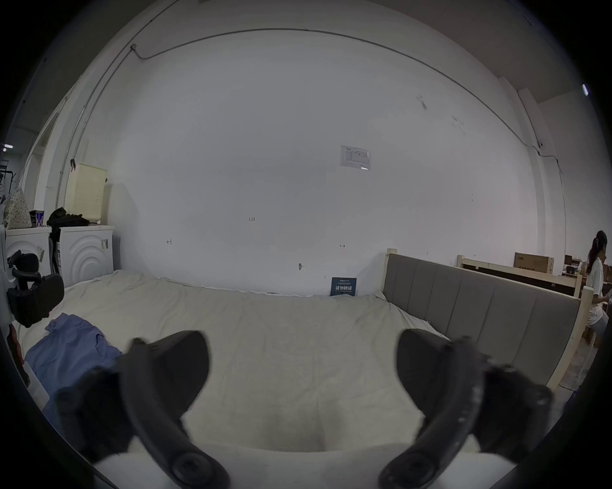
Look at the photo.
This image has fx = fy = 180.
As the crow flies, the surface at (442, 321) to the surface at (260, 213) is 45.8in.
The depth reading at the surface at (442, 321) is 22.2in.
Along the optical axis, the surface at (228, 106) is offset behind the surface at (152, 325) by 23.4in.
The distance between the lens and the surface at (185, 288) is 37.7in.
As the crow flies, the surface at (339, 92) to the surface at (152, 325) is 74.3in.
